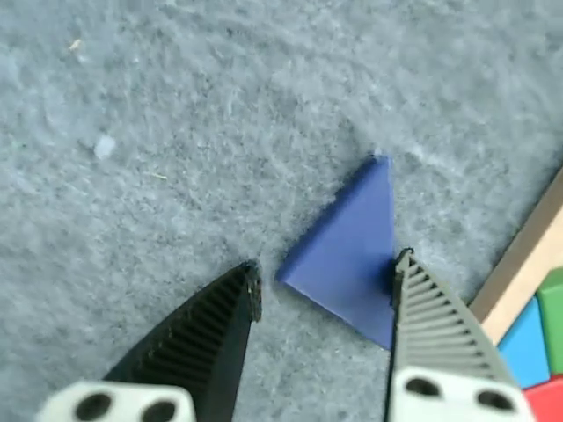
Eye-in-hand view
1. How far back from the lens is the spot at pixel (x=158, y=312)? Round it.
~13cm
2. I need the actual distance from the spot at pixel (x=66, y=234) to the dark blue triangle at (x=351, y=255), not the on-screen one. Round it.
~8cm
3. Checking: how far is the spot at pixel (x=37, y=389) from the tray at (x=519, y=265)? Round it.
~16cm
4. What is the direct line distance between the spot at pixel (x=379, y=185) and the spot at pixel (x=158, y=312)? Round it.
~8cm
5. How far does the camera sit from the dark blue triangle at (x=351, y=255)? Round it.
~11cm
6. Estimate the distance from the camera to the tray at (x=519, y=265). Round it.
~12cm
7. Depth estimate for the spot at pixel (x=379, y=185), please. Round it.
~11cm
8. Could you check if the spot at pixel (x=37, y=389) is closer to the camera than 7cm? True or false?
false
